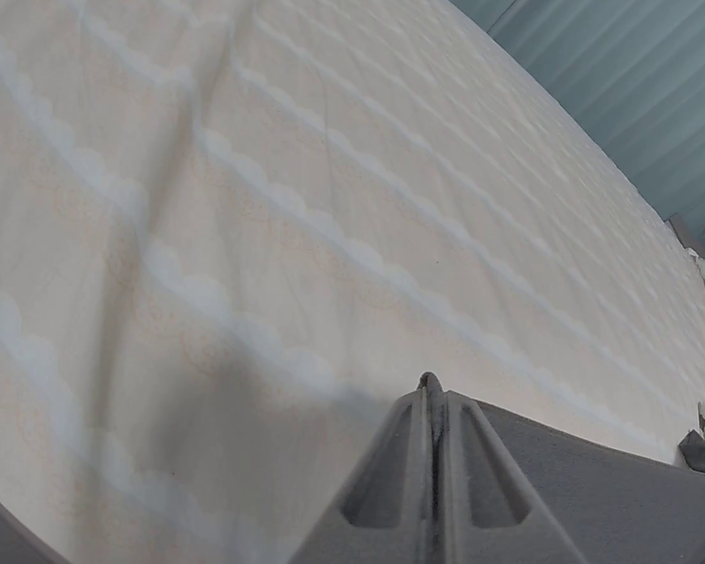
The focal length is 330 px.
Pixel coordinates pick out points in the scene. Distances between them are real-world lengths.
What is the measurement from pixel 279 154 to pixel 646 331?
1.722 ft

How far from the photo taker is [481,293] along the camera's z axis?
238 millimetres

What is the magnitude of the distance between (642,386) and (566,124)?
0.710m

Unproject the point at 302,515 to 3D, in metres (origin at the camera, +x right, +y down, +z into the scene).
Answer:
(-0.025, 0.098, 0.131)

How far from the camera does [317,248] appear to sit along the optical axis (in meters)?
0.192

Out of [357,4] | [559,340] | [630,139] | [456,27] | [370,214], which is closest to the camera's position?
[370,214]

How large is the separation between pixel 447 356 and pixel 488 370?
3.6 cm

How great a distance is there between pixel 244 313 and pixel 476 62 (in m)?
0.642

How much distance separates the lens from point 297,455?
0.466ft

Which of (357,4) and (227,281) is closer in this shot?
(227,281)

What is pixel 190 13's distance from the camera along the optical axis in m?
0.216

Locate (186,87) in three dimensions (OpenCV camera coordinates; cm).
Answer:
(-11.5, -12.0, 18.9)

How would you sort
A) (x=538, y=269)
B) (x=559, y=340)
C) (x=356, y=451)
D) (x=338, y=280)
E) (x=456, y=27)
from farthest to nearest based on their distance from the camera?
1. (x=456, y=27)
2. (x=538, y=269)
3. (x=559, y=340)
4. (x=338, y=280)
5. (x=356, y=451)

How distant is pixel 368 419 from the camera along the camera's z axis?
16.3 cm

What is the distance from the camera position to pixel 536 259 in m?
0.297

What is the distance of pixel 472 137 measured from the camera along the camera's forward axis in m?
0.353

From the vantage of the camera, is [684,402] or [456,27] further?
[456,27]

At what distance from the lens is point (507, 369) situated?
0.710ft

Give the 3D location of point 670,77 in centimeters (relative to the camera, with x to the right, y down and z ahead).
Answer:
(119.1, -76.4, 73.8)

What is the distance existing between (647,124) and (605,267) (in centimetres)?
117.5

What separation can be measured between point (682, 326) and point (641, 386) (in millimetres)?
381

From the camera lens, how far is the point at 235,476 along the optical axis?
0.419ft

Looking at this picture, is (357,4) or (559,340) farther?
(357,4)
